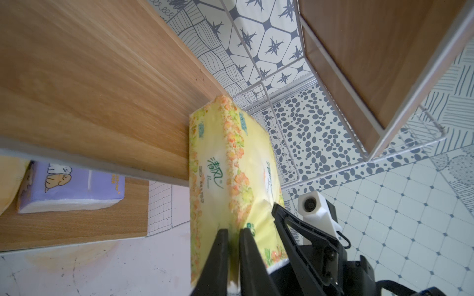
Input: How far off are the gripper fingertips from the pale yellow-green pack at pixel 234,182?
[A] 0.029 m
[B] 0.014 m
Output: [A]
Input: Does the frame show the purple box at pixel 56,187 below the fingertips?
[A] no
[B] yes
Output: [A]
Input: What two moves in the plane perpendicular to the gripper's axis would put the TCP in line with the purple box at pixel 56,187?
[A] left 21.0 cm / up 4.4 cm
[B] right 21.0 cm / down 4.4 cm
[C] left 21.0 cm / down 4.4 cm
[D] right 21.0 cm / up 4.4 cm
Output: [C]
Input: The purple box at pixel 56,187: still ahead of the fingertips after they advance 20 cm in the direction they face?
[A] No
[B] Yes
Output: [A]
